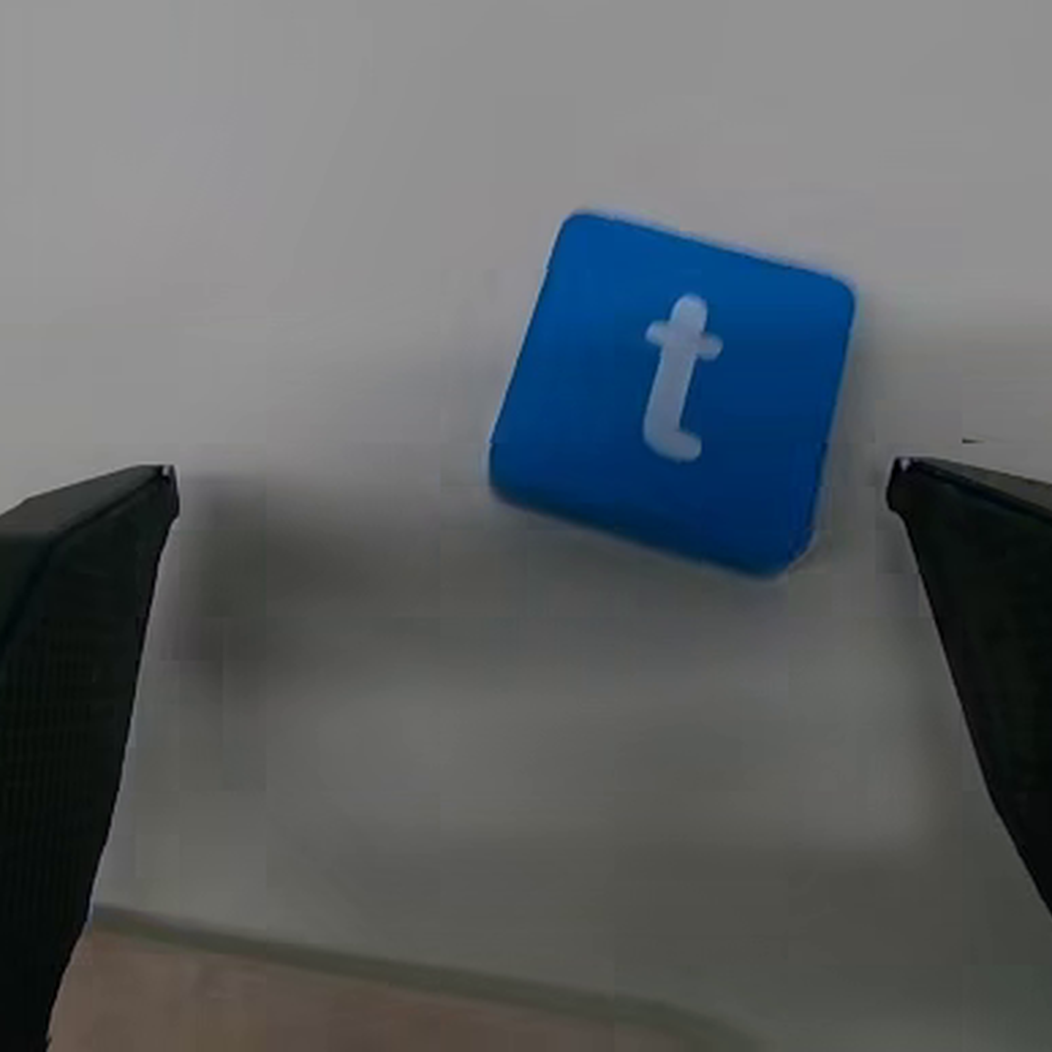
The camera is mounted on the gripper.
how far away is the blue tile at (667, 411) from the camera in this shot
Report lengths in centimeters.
10.3 cm
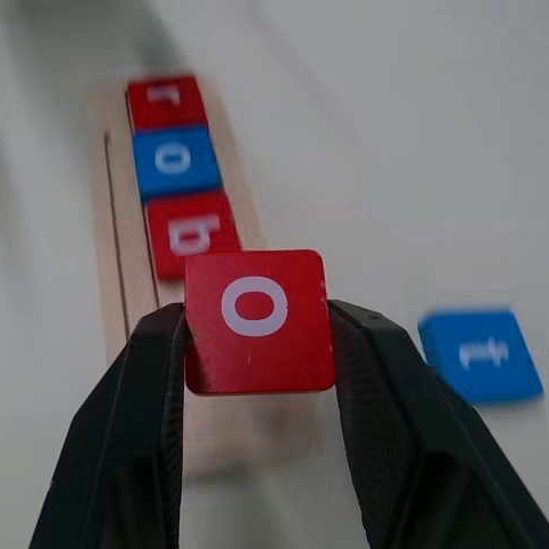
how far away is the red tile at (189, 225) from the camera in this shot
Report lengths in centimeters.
16.6 cm
